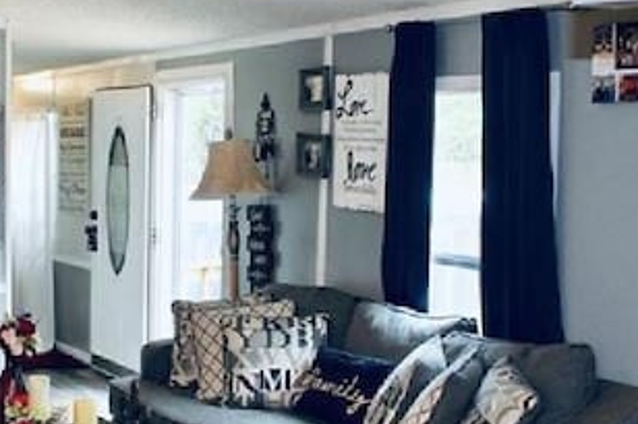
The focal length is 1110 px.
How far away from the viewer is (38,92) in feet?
29.6

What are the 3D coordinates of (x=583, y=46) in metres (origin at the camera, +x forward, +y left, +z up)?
(4.31, -0.98, 0.62)

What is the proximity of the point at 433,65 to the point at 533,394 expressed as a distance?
1788mm

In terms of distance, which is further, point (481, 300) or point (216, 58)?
point (216, 58)

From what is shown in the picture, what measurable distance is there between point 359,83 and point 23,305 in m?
4.22

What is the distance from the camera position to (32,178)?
28.0 feet

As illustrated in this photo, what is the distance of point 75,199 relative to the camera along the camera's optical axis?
8262 mm

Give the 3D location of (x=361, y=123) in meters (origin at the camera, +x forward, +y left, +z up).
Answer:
(5.48, -0.20, 0.43)

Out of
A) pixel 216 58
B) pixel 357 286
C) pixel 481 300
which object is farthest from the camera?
pixel 216 58

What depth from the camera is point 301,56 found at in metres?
5.99

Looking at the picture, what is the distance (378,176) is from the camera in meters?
5.37

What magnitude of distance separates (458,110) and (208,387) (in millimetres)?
1686

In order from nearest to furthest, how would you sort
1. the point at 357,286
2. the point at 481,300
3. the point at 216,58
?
the point at 481,300
the point at 357,286
the point at 216,58

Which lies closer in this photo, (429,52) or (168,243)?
(429,52)

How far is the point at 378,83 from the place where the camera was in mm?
5388

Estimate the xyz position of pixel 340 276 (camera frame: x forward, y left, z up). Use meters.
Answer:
(5.70, -0.11, -0.33)

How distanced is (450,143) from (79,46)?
3.30 m

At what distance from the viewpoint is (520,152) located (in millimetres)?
4453

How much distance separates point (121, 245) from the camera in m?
7.66

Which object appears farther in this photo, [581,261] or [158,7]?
[158,7]

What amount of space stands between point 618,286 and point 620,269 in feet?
0.20

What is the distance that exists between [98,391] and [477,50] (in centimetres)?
370

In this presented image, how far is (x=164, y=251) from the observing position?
23.9 feet
